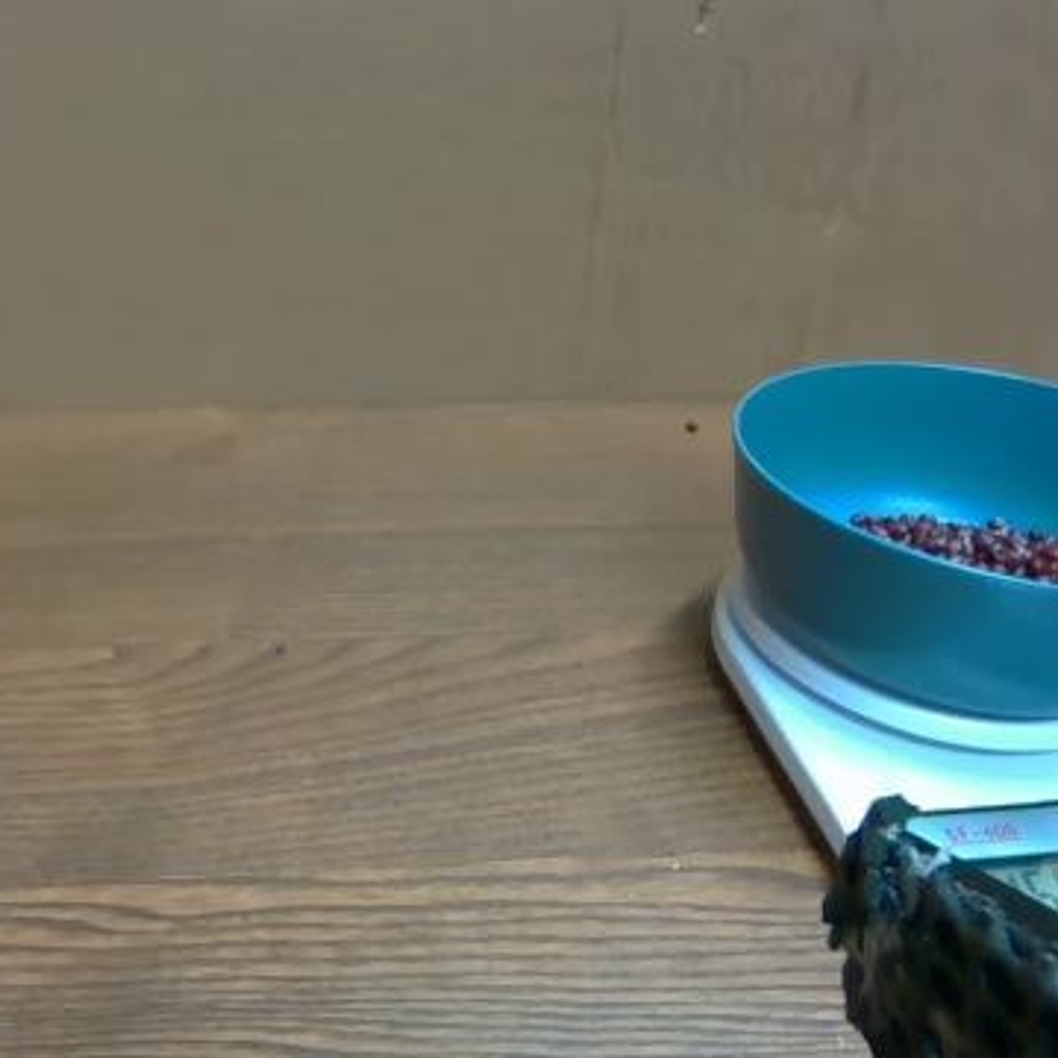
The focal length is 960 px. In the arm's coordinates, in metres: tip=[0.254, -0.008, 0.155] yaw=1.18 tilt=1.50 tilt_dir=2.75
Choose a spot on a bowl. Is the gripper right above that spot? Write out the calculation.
Bowl: pixel (1012, 530)
Spot straight below the gripper: below the picture
Gap right in the picture ≈ 0.247 m
Gap up in the picture ≈ 0.262 m
Picture right, in the arm's axes = (cos(yaw), sin(yaw)) = (cos(1.18), sin(1.18)) = (0.381, 0.925)
Picture up, in the arm's axes = (-sin(yaw), cos(yaw)) = (-0.925, 0.381)
Move = gap right * picture right + gap up * picture up = 0.247 * (0.381, 0.925) + 0.262 * (-0.925, 0.381) = (-0.148, 0.328) m
Target = tip + move = (0.254, -0.008) + (-0.148, 0.328) = (0.106, 0.320) m
Length of the move = sqrt((-0.148)^2 + 0.328^2) = 0.360 m
Lined up (within 0.02 m)? 0.360 >= 0.02, so no
